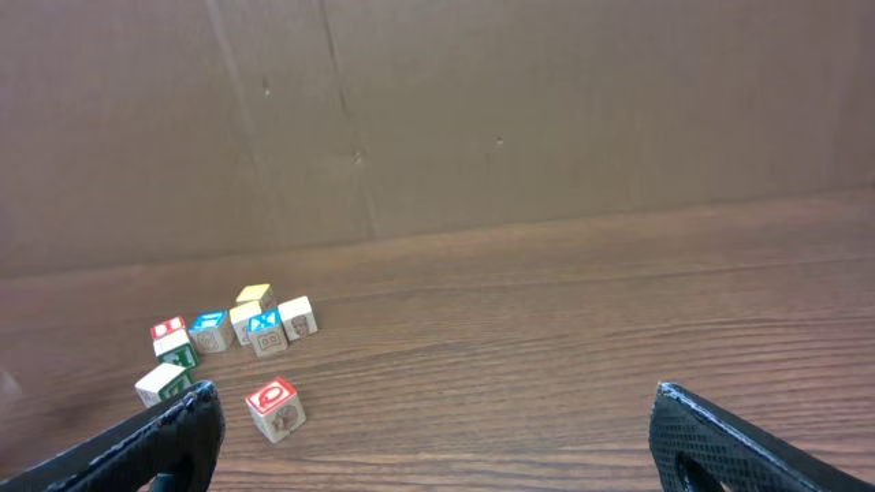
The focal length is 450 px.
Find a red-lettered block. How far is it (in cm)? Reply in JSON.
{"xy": [275, 402], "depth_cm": 33.3}
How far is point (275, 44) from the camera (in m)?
0.555
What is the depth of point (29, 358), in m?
0.501
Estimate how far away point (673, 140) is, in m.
0.565
